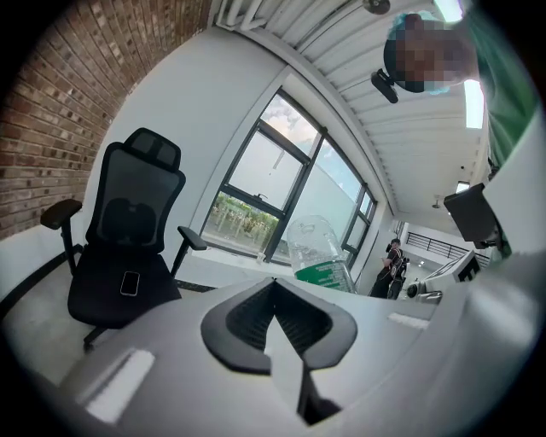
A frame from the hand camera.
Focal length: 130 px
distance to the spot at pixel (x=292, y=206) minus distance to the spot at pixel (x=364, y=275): -0.87 m
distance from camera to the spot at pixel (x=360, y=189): 2.50 m
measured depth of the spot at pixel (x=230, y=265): 1.17 m
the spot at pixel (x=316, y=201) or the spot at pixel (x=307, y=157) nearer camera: The spot at pixel (x=307, y=157)
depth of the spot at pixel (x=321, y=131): 1.68 m
